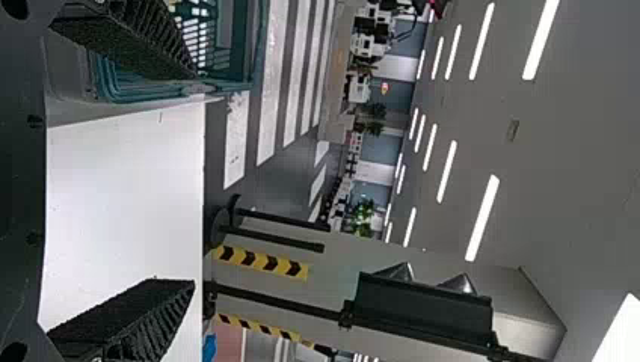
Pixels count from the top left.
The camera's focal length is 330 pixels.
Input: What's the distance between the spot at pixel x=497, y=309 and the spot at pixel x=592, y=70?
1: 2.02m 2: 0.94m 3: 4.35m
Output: 1
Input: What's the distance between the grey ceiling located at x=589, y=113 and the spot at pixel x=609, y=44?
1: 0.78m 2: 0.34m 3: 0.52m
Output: 3
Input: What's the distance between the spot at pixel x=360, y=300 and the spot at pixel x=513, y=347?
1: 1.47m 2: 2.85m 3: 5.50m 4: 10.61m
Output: 1
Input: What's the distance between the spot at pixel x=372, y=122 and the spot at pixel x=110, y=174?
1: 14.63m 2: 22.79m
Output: 1
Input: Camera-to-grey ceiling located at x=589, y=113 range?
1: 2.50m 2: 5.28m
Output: 1
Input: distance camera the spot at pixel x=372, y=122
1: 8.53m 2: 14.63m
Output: 2
